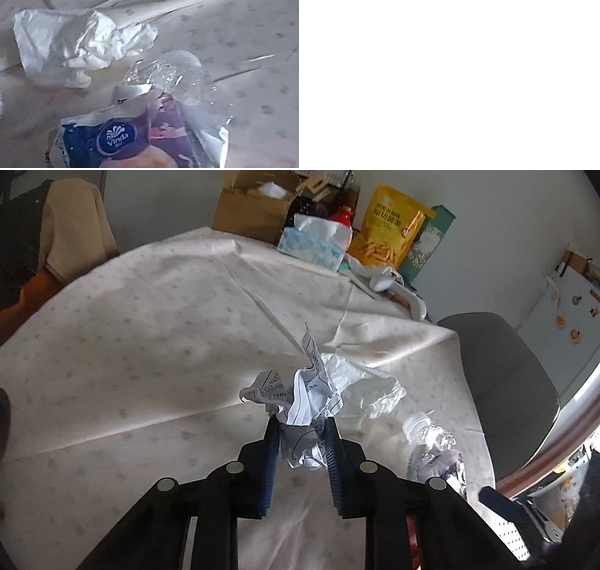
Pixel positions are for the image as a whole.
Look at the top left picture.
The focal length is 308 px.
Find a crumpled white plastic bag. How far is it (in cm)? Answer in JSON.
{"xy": [81, 41], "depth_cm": 21.0}
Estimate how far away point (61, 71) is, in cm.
22.3
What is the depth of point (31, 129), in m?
0.214
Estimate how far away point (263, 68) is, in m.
0.222
